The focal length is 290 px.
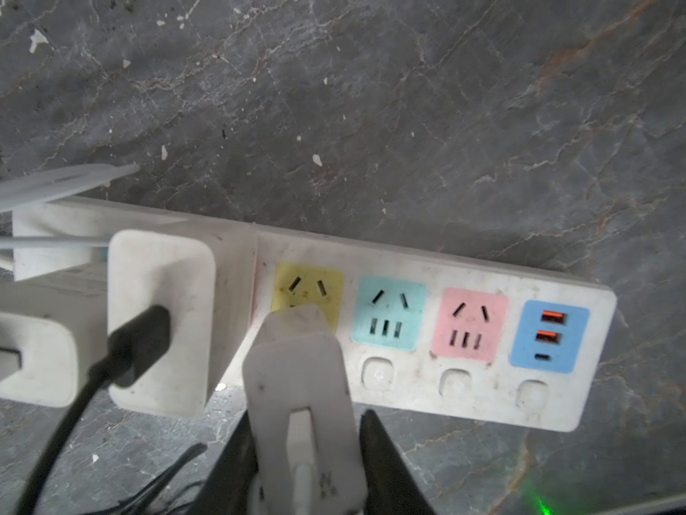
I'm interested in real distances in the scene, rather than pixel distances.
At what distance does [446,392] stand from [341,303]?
72 millimetres

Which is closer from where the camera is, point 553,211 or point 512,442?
point 553,211

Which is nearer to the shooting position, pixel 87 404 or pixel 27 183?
pixel 87 404

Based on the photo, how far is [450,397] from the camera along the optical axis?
0.522 ft

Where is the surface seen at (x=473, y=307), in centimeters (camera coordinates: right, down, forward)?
(6.5, 2.4, 15.4)

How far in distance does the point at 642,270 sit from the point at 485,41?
0.522ft

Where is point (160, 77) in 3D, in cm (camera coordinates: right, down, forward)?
(-9.7, -8.9, 14.4)

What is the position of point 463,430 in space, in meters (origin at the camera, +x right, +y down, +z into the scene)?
(0.079, 0.107, 0.201)

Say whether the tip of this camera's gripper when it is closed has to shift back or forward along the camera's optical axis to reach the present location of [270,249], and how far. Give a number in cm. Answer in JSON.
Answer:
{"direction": "forward", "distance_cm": 4.3}

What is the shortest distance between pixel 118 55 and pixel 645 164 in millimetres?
295

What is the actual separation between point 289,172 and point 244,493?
135mm

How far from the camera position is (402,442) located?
0.198 m

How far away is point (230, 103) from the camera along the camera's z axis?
0.493 feet

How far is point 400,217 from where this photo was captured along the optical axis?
17.2cm

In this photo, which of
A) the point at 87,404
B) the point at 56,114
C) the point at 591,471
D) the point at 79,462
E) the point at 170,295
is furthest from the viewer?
the point at 591,471

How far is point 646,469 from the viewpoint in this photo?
221mm

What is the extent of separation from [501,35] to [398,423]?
8.65 inches

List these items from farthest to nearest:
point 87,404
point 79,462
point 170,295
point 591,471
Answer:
point 591,471
point 79,462
point 170,295
point 87,404

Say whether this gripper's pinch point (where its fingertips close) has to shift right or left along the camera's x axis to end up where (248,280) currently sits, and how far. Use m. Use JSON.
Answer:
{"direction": "left", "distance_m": 0.034}

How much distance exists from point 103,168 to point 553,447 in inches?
12.88

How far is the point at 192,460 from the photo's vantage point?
0.183 metres

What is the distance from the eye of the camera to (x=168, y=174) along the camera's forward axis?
0.152 metres

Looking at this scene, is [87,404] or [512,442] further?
[512,442]

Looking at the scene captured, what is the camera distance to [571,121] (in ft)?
0.568

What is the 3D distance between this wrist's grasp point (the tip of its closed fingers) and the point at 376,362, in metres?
0.063

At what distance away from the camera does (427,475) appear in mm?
204

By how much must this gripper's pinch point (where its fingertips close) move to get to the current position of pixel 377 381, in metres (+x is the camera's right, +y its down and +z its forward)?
(0.026, 0.010, 0.059)
